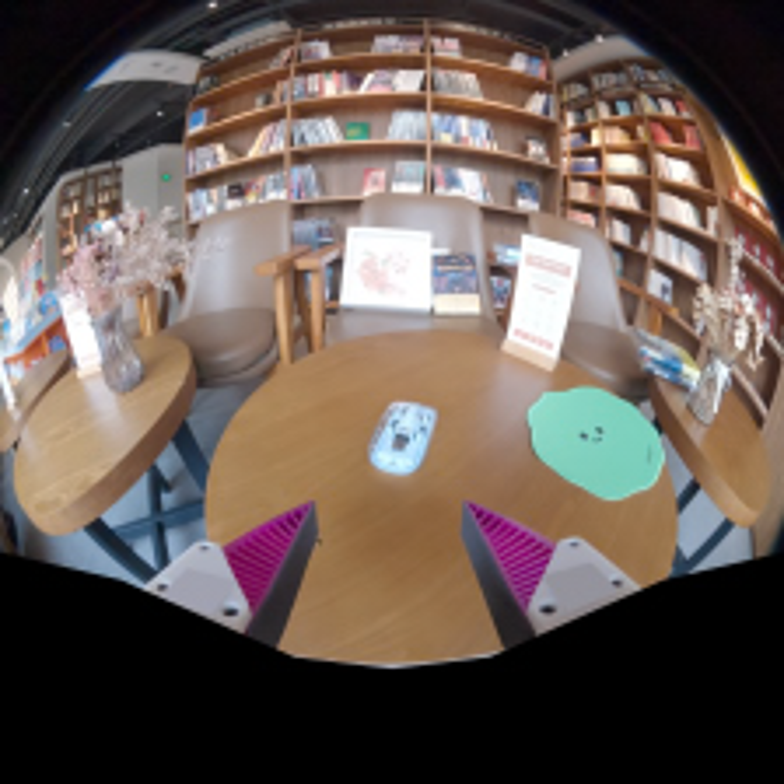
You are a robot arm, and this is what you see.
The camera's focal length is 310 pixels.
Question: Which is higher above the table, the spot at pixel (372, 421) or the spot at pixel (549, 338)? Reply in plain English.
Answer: The spot at pixel (549, 338) is higher.

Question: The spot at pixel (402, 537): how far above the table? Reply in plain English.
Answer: Its height is 0.0 centimetres.

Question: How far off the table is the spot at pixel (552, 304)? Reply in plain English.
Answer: Its height is 11.2 centimetres.

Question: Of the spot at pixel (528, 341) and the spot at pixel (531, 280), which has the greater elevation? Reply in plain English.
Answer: It's the spot at pixel (531, 280).

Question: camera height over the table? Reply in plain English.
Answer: It's 24.4 centimetres up.

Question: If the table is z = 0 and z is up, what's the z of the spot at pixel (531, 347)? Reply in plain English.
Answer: It's 2.2 centimetres up.

